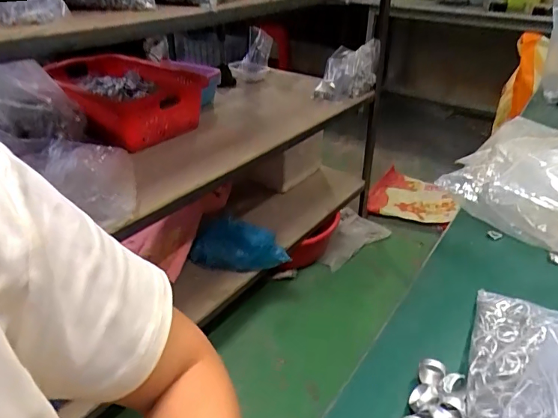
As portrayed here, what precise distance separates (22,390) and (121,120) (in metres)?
1.028

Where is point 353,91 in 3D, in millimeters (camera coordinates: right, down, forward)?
(213, -339, 1258)

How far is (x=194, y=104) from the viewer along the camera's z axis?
121.1 centimetres

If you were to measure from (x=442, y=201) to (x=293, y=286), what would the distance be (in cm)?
68.9

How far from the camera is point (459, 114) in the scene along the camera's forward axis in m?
1.941

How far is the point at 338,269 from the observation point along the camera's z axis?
5.110 ft

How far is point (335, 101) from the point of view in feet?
4.363

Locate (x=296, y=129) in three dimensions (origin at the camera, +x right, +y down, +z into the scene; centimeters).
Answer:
(4.2, -19.3, 105.6)

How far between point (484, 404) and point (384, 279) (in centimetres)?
117.7

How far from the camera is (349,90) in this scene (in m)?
1.257

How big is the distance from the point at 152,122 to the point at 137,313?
3.131 feet

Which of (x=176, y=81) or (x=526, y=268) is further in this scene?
(x=176, y=81)

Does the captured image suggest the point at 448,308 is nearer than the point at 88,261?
No

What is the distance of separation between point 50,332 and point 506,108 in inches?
58.48

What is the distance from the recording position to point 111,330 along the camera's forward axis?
0.261m

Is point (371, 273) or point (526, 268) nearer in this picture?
point (526, 268)

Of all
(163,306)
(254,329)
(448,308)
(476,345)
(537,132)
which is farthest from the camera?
(254,329)

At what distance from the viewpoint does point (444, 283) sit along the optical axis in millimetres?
548

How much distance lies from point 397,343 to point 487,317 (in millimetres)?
101

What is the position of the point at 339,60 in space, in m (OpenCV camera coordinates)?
(0.188, -0.461, 1.358)

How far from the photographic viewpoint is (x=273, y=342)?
4.598 ft

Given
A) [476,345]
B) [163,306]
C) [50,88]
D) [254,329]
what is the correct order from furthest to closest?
[254,329]
[50,88]
[476,345]
[163,306]

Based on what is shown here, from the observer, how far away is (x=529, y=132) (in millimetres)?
843
